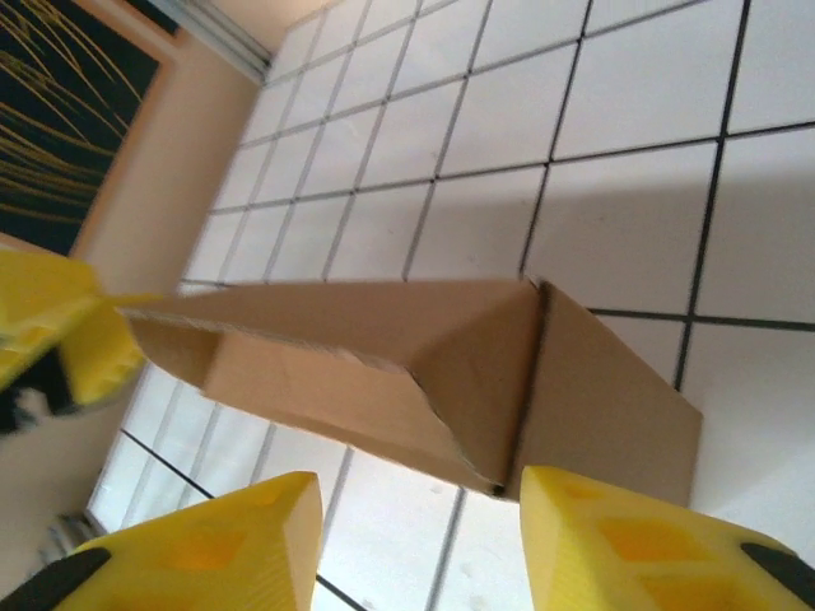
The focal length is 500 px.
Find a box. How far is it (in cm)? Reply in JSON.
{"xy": [465, 382], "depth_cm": 10.1}
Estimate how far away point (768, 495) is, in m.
0.197
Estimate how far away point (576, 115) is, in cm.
32.8
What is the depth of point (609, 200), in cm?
29.0
